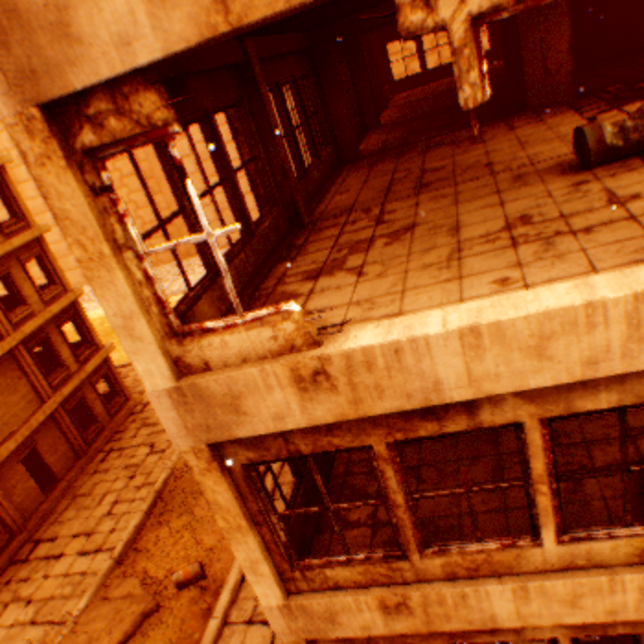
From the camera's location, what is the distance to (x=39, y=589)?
62.9 feet

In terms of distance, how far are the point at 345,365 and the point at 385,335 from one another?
16.5 inches

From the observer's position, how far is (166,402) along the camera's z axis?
5468 millimetres

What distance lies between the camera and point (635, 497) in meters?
6.37

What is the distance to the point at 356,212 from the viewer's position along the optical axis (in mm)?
9718

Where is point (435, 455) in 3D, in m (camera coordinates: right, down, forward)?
(1.63, 1.95, 8.23)

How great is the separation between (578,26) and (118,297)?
16.2 meters

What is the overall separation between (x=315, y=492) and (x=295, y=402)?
340 centimetres

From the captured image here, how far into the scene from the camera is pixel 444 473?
7.78 m

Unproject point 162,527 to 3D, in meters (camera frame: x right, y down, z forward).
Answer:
(-5.81, 7.55, 20.65)

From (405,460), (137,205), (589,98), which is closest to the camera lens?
(405,460)

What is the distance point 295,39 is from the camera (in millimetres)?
12103

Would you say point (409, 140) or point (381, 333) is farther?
point (409, 140)

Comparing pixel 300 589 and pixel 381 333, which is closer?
pixel 381 333

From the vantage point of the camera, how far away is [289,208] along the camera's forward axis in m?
9.67

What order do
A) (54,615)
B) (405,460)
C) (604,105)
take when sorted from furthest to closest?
(54,615)
(604,105)
(405,460)

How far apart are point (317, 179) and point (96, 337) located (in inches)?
845

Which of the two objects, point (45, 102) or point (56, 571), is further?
point (56, 571)

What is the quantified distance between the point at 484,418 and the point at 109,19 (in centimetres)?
403

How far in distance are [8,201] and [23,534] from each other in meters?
14.3

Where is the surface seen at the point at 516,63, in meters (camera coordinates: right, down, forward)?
(5.31, -6.82, 17.37)

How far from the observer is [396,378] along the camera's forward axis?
16.2 ft

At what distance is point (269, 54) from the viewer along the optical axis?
10207 millimetres
